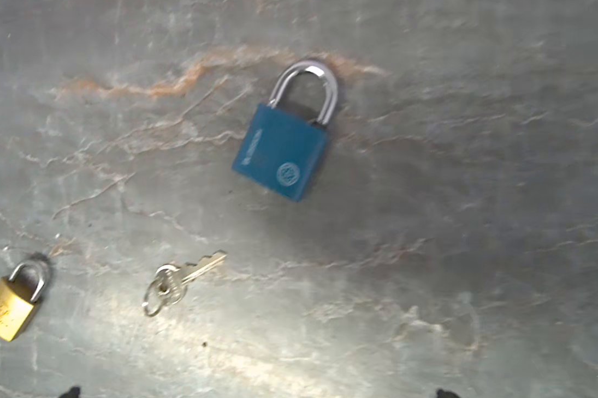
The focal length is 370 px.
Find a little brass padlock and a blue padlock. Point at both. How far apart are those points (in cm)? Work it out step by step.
Little brass padlock: at (9, 309), depth ≈ 20.3 cm
Blue padlock: at (282, 149), depth ≈ 17.7 cm
Gap in the image plane ≈ 16.9 cm
Depth gap = 20.3 − 17.7 = 2.6 cm
Distance = √(gap in the image plane² + depth gap²) = √(16.9² + 2.6²) = 17.1 cm
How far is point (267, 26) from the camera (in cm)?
19.1
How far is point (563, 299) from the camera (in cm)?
17.3
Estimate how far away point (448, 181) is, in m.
0.18
